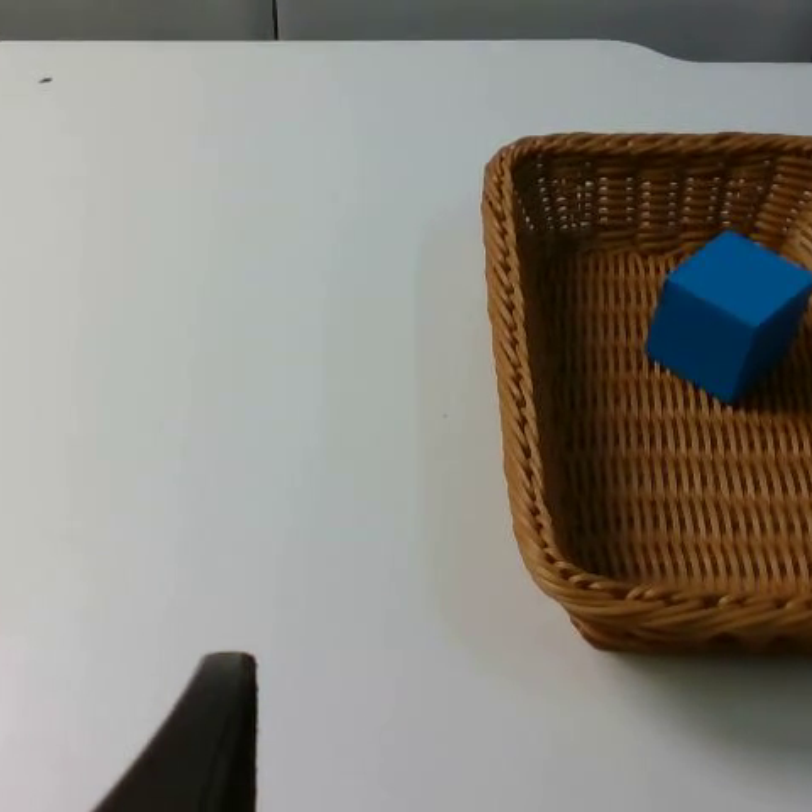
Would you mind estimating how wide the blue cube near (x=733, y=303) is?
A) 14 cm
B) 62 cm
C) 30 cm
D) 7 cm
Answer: D) 7 cm
